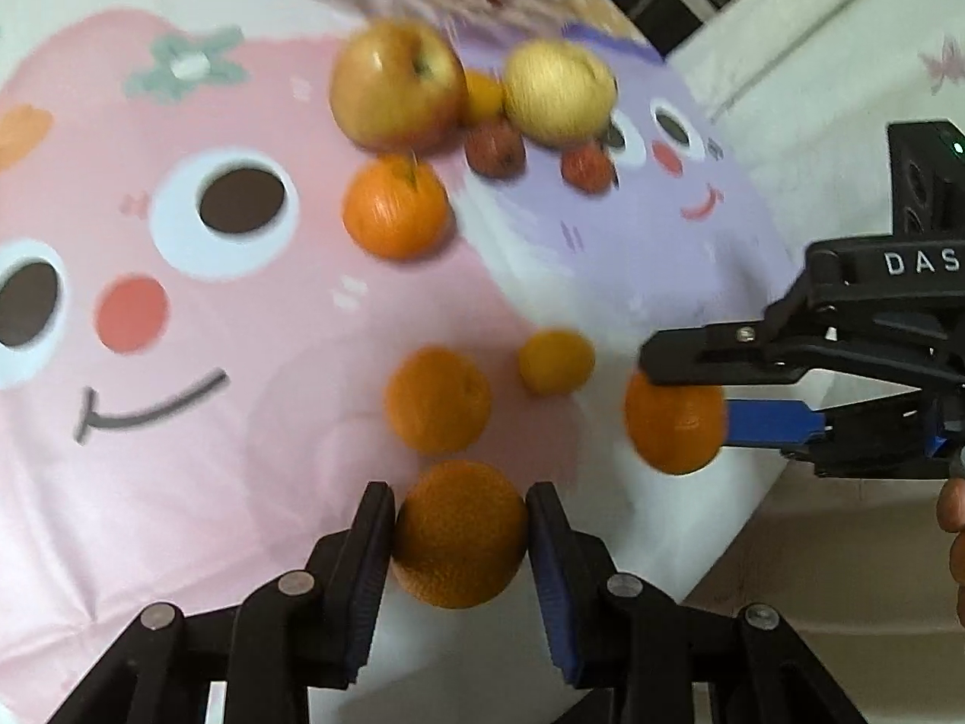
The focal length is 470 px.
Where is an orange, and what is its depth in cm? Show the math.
Pixel: (461, 527)
Endpoints: (399, 516), (523, 554)
Size in the image = sqrt((523 - 399)^2 + (554 - 516)^2) = 130 px
Actual size: about 3.1 cm
Distance = focal length * actual size / size in the image = 470 * 3.1 / 130 = 11.2 cm
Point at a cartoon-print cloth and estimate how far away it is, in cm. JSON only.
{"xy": [140, 346], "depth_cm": 15.3}
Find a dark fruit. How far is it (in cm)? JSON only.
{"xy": [495, 149], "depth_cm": 21.1}
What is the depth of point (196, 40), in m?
0.186
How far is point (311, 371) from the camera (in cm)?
17.8
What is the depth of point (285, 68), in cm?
20.3
